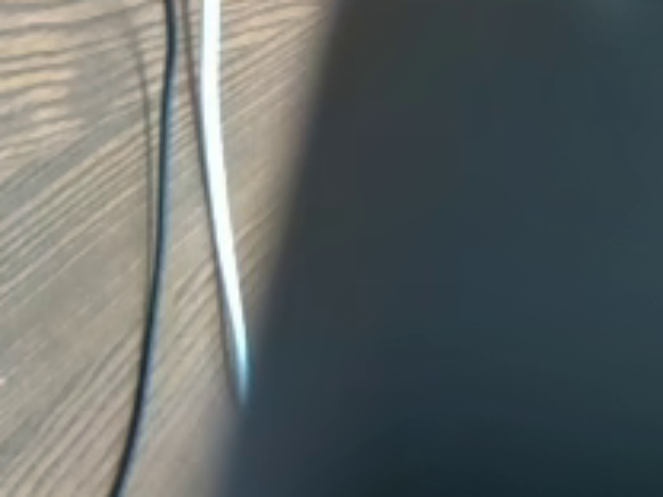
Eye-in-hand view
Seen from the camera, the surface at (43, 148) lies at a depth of 16 in.
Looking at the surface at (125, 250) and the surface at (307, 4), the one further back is the surface at (307, 4).
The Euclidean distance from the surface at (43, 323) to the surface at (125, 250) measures 3 in.
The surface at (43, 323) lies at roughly 16 in from the camera.
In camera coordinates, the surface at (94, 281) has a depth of 18 in.
